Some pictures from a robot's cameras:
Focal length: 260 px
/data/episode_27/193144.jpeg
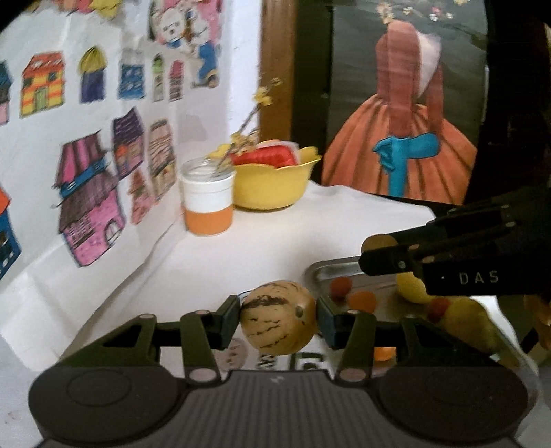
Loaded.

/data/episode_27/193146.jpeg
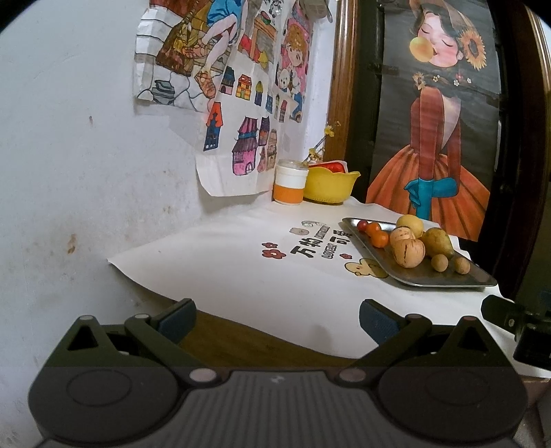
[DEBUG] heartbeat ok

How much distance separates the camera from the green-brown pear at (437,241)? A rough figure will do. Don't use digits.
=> thirty-seven centimetres
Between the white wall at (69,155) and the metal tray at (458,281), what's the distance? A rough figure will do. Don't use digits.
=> forty-eight centimetres
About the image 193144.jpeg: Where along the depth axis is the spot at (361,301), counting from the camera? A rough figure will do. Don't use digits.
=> twenty-five centimetres
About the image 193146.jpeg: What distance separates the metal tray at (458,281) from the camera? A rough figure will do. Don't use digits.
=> twenty-nine centimetres
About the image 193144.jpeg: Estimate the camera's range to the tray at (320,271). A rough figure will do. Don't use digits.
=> thirty-one centimetres
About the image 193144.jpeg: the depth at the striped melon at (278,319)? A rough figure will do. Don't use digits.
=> fourteen centimetres
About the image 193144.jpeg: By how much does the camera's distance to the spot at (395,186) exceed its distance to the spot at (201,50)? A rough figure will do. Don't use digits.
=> forty-eight centimetres
